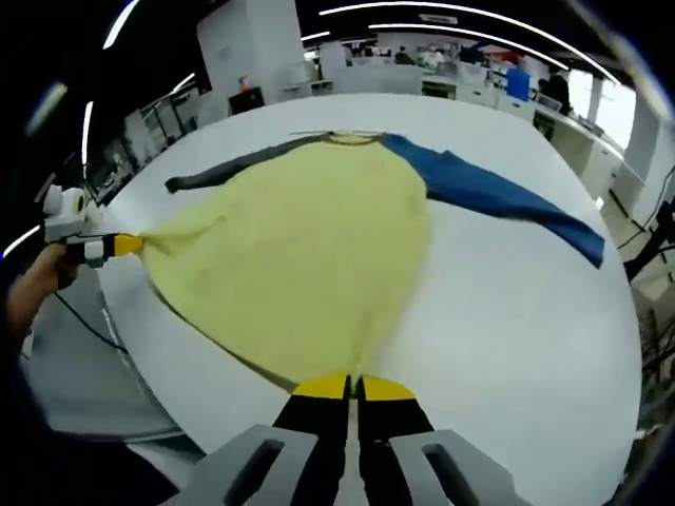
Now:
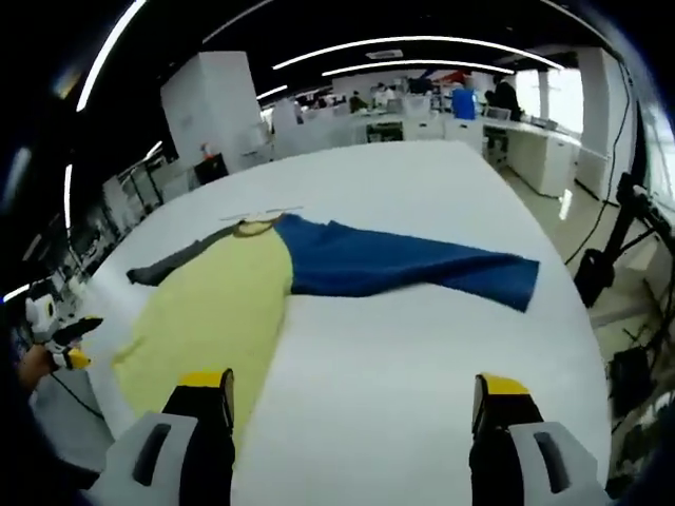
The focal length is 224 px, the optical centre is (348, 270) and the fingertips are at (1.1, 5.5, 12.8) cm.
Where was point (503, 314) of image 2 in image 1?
[588, 265]
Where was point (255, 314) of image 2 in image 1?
[392, 210]
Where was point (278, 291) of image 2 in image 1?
[416, 192]
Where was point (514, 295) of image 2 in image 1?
[593, 255]
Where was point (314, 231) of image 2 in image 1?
[428, 154]
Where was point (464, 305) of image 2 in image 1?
[565, 248]
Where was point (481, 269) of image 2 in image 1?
[571, 227]
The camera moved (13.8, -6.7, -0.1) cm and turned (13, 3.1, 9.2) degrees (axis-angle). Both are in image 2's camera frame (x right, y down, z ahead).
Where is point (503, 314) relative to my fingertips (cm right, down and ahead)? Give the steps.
In image 1: (588, 265)
Lens distortion: too large to triangulate
Depth ≈ 18.0 cm
Right of the camera ≈ 15.4 cm
Down from the camera ≈ 4.4 cm
Offset = (right, down, depth) - fingertips = (15.4, 4.4, 18.0) - (1.1, 5.5, 12.8) = (14.3, -1.1, 5.2) cm
Is that point where the fingertips would close? no
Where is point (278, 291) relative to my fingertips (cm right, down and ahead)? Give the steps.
In image 1: (416, 192)
Lens distortion: small
With the camera's turn undone = (416, 192) rotated by (-13, -3.1, -9.2) degrees = (391, 238)
Shift in x = 391 - 278 = 113 px
Pixels from centre = 391 - 348 = 43 px
Depth = (focal length × move right - pixels from centre × move ahead) / shift = (224 × 13.8 - 43 × (-0.1)) / 113 = (3091.2 - (-4.3)) / 113 = 3095.5 / 113 = 27.4 cm
Right of the camera ≈ -8.8 cm
Down from the camera ≈ 2.7 cm
Offset = (right, down, depth) - fingertips = (-8.8, 2.7, 27.4) - (1.1, 5.5, 12.8) = (-9.9, -2.8, 14.6) cm
Is that point where the fingertips would close? no
